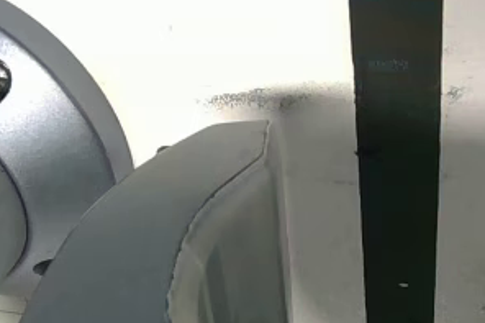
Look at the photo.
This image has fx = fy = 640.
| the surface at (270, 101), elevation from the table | 0.00 metres |
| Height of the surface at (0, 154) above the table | 0.02 metres |
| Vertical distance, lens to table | 0.14 metres |
